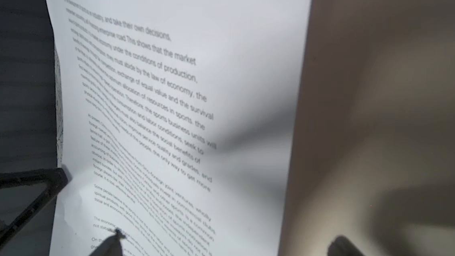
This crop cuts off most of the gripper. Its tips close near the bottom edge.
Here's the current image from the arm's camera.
- In this camera frame, is the printed white sheet at (180, 50) above or below where the gripper is pointing, i.e. should it move up or down?
- Up
- how far till the fingertips are even with the printed white sheet at (180, 50)
Measure in inches.
- 1.5 inches
- Relative to my fingertips, how far to the side is the printed white sheet at (180, 50) (inches)?
- Left by 0.6 inches
